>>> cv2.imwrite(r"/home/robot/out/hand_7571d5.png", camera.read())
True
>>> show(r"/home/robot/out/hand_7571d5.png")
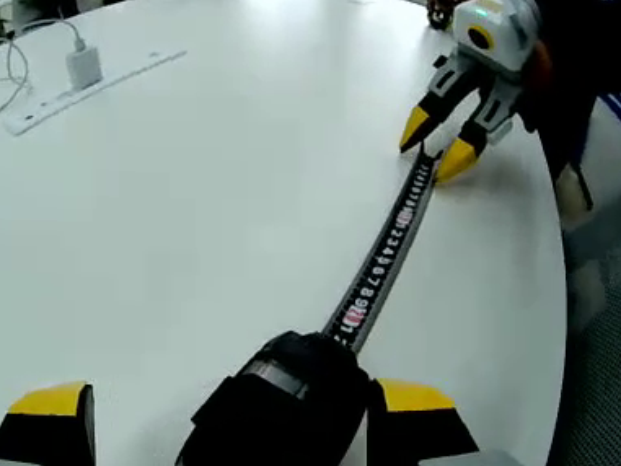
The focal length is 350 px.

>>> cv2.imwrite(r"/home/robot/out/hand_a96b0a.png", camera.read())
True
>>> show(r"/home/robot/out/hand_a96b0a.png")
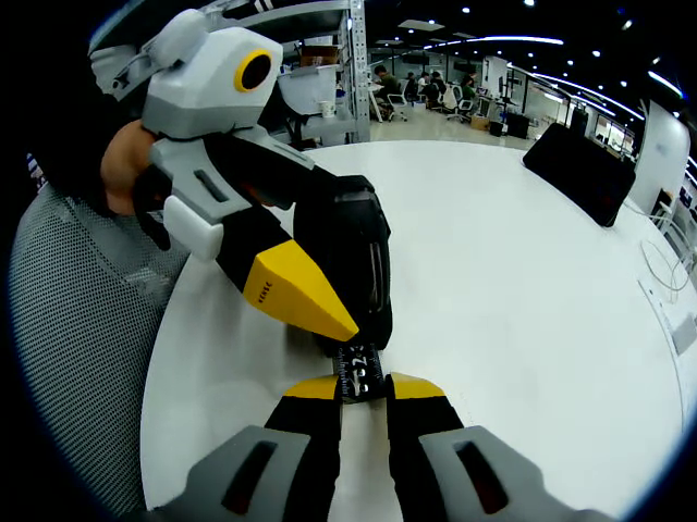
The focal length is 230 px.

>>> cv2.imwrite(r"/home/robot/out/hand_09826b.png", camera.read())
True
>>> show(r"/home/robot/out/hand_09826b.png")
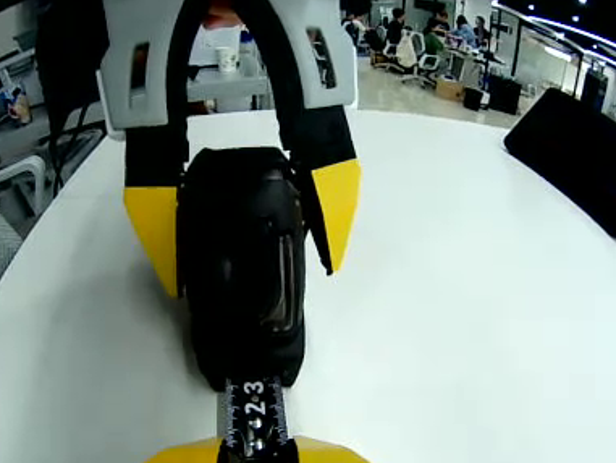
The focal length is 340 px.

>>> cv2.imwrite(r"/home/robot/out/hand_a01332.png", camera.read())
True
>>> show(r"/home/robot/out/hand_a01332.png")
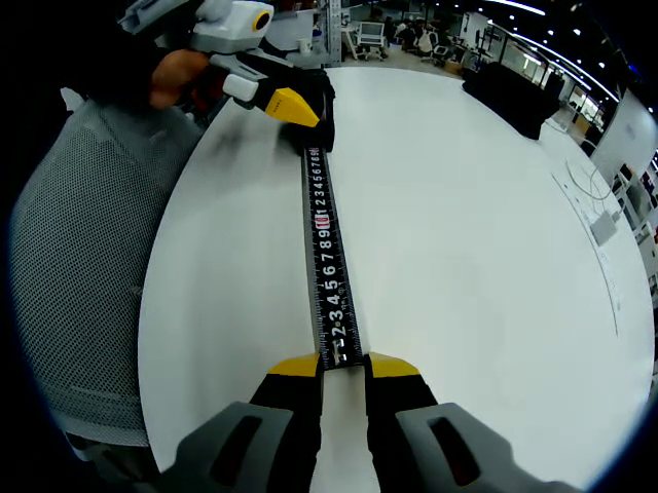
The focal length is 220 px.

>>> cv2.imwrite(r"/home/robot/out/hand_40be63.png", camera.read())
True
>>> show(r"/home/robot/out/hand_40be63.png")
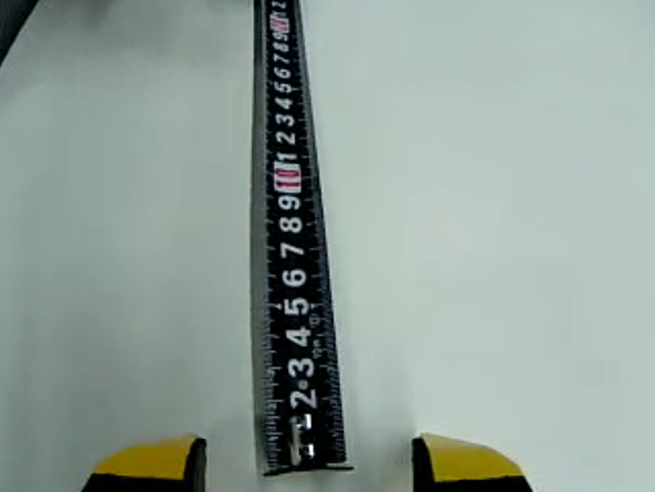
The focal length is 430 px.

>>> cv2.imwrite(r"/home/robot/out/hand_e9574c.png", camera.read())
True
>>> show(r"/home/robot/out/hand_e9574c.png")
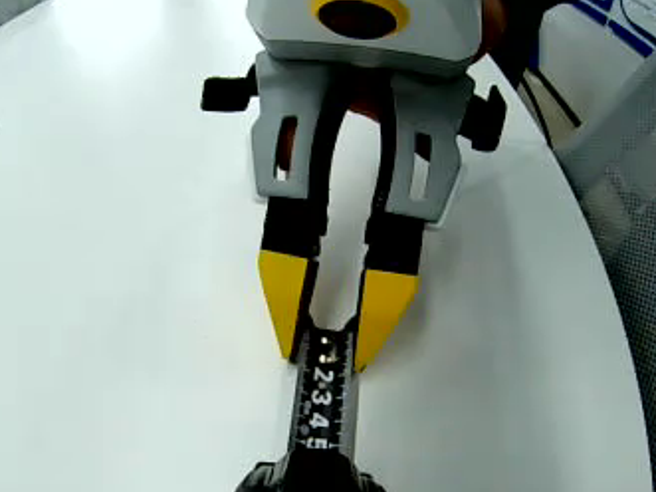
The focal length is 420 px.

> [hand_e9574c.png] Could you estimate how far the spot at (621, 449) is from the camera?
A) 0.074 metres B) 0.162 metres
B)
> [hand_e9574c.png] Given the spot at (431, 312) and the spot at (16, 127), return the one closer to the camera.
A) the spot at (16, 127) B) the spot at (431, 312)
B)
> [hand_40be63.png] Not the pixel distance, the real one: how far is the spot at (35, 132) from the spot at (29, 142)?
0.007 metres
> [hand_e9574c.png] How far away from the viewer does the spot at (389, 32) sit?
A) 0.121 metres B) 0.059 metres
A)
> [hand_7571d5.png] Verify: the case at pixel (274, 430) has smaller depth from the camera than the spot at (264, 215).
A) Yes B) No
A)
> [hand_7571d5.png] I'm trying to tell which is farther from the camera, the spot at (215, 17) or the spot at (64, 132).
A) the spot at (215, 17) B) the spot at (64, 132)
A)
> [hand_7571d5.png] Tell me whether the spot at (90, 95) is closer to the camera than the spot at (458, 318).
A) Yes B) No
B)
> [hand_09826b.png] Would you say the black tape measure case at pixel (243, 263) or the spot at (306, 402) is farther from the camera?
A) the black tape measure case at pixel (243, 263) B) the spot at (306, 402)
B)
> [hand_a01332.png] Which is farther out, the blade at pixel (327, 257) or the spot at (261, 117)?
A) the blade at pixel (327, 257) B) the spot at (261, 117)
B)
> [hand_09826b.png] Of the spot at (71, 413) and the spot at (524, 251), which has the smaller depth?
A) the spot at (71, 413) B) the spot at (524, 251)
A)
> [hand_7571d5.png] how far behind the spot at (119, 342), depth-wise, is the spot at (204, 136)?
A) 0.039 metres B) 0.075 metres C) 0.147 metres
C)
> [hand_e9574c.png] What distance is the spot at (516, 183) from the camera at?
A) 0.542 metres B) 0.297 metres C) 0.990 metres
B)
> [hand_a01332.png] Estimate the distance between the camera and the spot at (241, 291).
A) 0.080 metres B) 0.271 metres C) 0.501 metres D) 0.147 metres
D)
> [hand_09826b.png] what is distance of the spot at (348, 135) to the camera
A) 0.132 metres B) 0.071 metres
A)
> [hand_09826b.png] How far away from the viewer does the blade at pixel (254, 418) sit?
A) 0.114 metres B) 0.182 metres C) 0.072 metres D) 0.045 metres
A)
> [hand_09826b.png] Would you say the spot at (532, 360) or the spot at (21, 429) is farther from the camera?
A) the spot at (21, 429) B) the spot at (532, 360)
B)
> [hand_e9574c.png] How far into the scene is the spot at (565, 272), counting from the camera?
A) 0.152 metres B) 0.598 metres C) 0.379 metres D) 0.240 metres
D)
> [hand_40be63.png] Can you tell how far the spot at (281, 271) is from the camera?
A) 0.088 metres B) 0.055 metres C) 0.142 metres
C)
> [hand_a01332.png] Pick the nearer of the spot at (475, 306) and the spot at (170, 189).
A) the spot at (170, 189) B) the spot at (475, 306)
B)
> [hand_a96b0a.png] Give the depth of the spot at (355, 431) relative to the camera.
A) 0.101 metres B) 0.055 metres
A)
